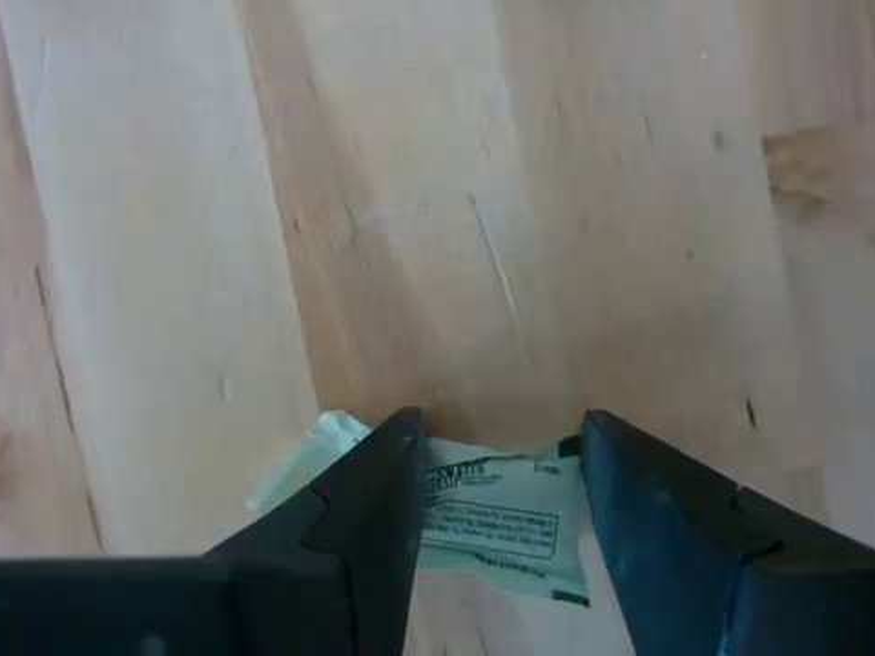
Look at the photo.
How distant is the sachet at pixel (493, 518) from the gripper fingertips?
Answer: 1.5cm
